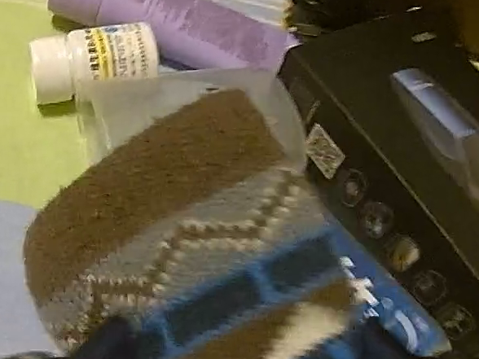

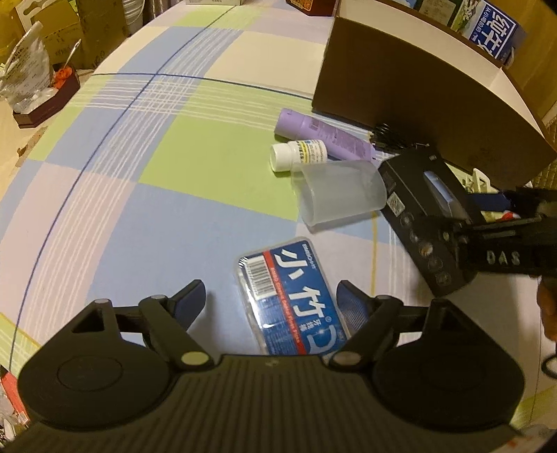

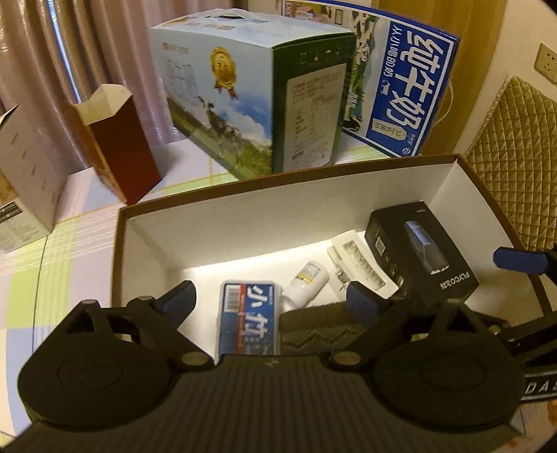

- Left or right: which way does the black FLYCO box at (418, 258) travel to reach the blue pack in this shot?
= left
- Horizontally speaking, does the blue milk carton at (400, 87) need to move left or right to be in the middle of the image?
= left
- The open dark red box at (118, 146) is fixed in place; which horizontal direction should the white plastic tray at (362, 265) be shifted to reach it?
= left
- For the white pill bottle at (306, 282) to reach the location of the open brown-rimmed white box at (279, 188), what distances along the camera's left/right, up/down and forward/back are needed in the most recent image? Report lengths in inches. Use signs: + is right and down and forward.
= (-1.0, -3.1, -1.4)
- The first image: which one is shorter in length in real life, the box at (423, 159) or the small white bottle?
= small white bottle
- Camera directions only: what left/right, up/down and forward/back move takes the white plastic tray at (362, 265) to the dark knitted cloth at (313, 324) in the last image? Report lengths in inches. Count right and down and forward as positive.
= (-2.0, +1.8, -1.1)
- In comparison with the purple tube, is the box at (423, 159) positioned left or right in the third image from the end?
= right
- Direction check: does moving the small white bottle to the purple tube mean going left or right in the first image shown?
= right
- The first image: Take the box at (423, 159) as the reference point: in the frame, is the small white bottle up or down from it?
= up
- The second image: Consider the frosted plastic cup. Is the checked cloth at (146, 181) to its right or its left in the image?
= left
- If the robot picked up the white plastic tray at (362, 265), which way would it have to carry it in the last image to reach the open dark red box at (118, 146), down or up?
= up
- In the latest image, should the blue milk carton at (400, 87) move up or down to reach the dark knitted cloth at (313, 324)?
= down
